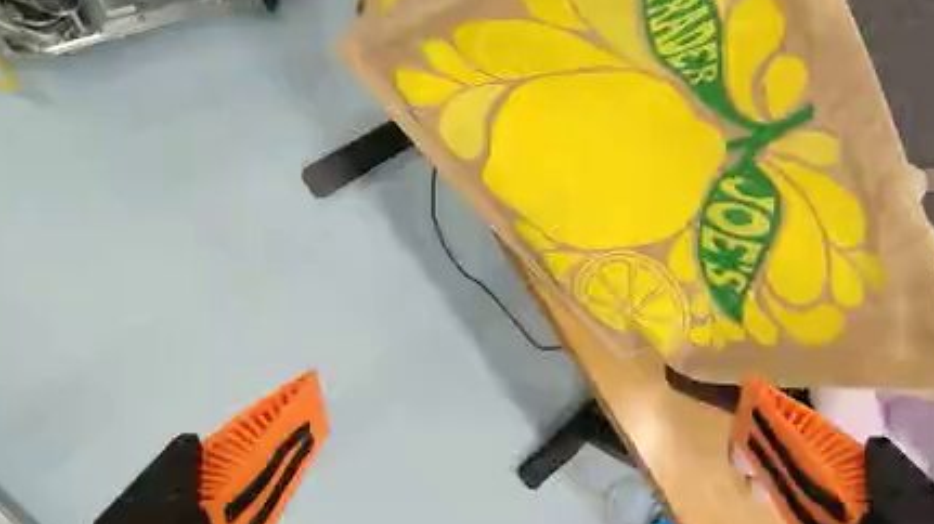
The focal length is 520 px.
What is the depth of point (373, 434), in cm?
111.1
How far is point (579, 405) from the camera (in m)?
1.38
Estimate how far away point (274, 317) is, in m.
1.01
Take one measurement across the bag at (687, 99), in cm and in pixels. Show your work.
Actual size ≈ 31.8 cm
Endpoints: (434, 162), (865, 55)
Size in pixels = √((865 − 434)² + (162 − 55)²) = 444 px
